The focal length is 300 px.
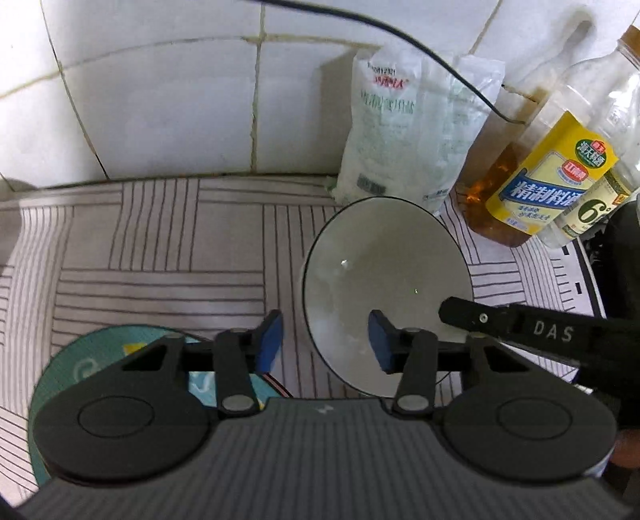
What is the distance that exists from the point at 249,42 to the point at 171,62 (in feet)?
0.181

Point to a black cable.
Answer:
[400,36]

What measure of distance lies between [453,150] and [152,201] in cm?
24.4

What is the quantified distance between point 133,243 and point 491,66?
0.979 feet

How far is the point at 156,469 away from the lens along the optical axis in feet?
0.125

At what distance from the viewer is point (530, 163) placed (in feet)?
0.632

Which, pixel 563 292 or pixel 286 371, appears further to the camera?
pixel 563 292

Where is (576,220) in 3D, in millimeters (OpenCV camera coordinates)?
(284, -38, 246)

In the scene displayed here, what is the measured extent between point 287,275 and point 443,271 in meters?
0.111

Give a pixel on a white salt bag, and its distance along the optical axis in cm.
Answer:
(383, 132), 17.9 cm

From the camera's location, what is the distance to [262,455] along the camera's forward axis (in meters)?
0.046

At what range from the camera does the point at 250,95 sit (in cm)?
19.2

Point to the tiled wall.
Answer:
(159, 100)

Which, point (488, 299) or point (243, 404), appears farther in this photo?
point (488, 299)

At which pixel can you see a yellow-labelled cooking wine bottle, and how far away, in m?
(539, 180), 0.193 m

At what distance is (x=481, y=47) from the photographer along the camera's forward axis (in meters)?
0.158

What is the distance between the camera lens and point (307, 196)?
0.258m

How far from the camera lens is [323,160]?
0.856 feet

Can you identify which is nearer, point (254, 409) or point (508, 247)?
point (254, 409)

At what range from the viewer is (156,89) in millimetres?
167

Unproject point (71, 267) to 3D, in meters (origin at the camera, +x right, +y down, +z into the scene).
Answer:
(-0.209, 0.011, 0.184)

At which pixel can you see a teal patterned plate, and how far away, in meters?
(80, 367), 0.129 meters
